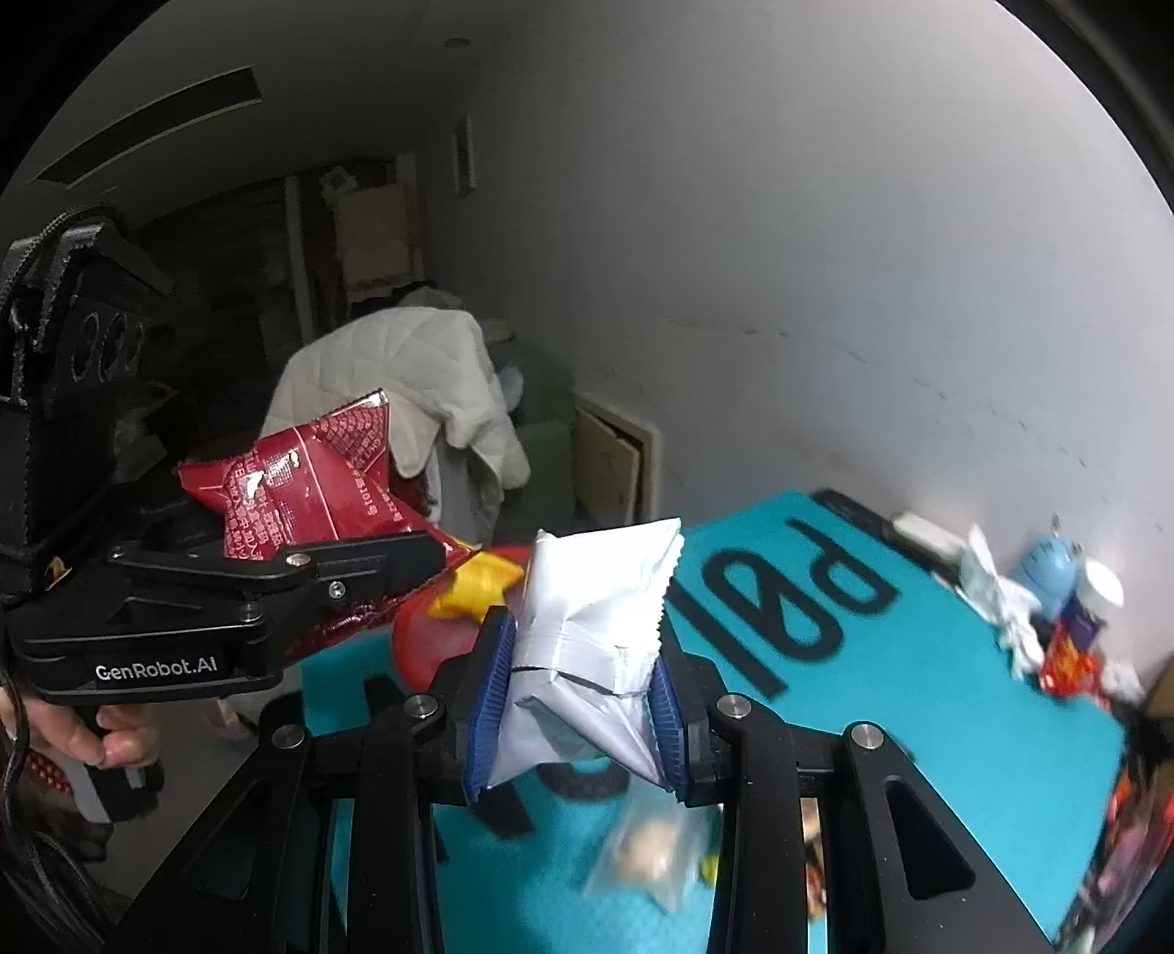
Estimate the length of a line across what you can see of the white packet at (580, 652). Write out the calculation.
Physical size ≈ 3.1 cm
Edge pixels: (514, 647), (655, 659)
Apparent size = √((655 − 514)² + (659 − 647)²) = 142 px
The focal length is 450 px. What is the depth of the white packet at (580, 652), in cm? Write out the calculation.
Depth = focal length × physical size ÷ apparent size = 450 × 3.1 ÷ 142 = 9.8 cm
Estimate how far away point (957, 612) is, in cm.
34.4
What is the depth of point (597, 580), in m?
0.102
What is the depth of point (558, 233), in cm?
110.4
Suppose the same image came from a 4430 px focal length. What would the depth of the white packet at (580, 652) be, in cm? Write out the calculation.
Depth = focal length × physical size ÷ apparent size = 4430 × 3.1 ÷ 142 = 96.7 cm
